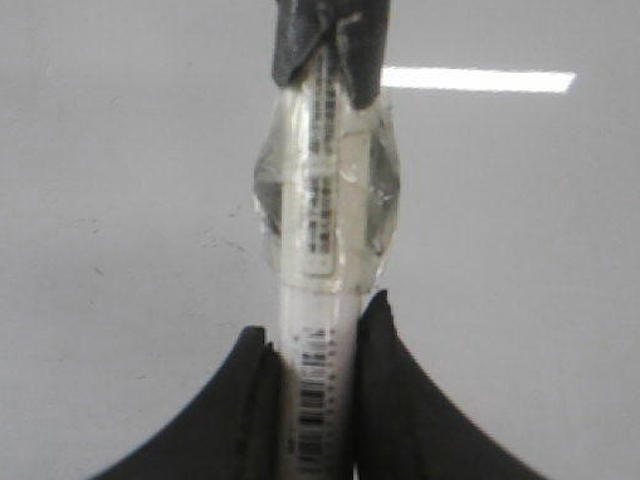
> Checking: how far is point 357,174 from my camera right now? (in cm)
The depth is 10.7 cm.
> Tell me how far it is between point 357,174 and the whiteboard at pixel 69,184. (in cm)
I'd say 17.9 cm.
> I want the one farther from the camera, the whiteboard at pixel 69,184 or point 366,327.
That's the whiteboard at pixel 69,184.
> From the camera, how far is the white marker at pixel 320,373? (in cm)
It's 10.8 cm away.
> Quick one: depth of point 45,5? (in cm)
About 23.5 cm from the camera.
> How far away does point 568,233 sit from the point where this was shot? (in cm)
The depth is 25.7 cm.
> Guess how far point 187,202 is from the lens. (in cm)
Close to 25.3 cm.
